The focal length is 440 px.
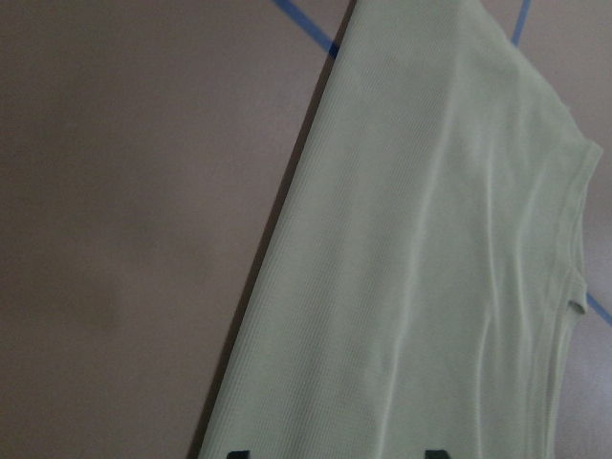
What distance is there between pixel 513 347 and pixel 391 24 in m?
0.300

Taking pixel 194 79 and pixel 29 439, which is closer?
pixel 29 439

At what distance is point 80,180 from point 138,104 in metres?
0.047

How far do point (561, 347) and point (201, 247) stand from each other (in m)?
0.392

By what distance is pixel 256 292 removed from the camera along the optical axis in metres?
0.256

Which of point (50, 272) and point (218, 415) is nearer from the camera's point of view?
point (50, 272)

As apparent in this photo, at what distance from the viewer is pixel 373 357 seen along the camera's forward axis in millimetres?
307

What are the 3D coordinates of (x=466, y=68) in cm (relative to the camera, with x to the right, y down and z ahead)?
(13.5, -13.8, 37.5)

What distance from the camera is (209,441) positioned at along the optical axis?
0.233 metres

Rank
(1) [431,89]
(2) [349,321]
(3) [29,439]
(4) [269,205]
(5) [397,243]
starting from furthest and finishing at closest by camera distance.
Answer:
(1) [431,89], (5) [397,243], (2) [349,321], (4) [269,205], (3) [29,439]

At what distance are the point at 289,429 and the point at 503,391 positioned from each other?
0.232m

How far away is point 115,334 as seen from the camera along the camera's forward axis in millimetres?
211

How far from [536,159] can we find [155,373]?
405 millimetres

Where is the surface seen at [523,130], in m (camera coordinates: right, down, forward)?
(0.210, -0.098, 0.430)

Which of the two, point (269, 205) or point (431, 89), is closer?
point (269, 205)

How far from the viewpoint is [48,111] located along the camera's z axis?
0.648 ft

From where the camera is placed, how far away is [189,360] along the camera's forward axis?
0.760ft

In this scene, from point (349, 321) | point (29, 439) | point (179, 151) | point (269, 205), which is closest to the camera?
point (29, 439)

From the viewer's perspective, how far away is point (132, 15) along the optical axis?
0.722 feet

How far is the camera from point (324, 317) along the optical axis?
284 millimetres

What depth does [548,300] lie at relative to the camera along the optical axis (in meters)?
0.438

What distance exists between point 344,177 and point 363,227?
37 millimetres

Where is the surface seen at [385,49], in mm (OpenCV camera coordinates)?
(58, -133, 323)
